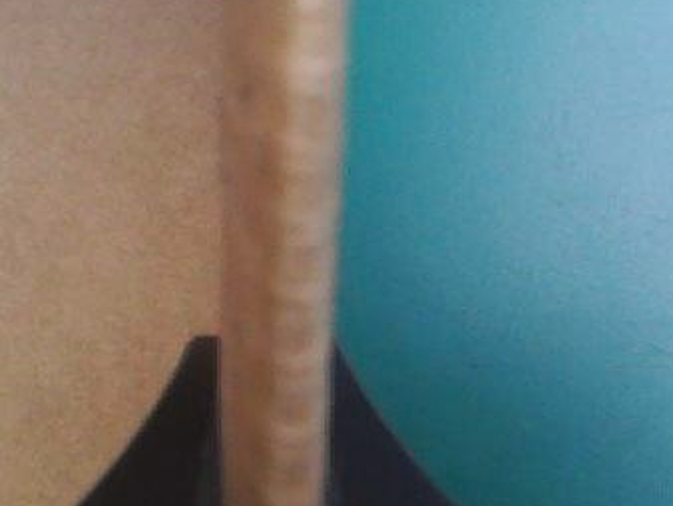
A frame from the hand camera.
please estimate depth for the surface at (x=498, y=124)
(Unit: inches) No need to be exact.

16

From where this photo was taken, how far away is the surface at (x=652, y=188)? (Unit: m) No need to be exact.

0.39

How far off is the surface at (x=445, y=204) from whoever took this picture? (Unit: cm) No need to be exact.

42

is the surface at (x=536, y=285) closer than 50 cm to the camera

Yes

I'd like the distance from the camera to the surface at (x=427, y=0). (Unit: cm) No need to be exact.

44

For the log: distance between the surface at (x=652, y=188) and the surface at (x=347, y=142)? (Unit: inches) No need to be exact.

5

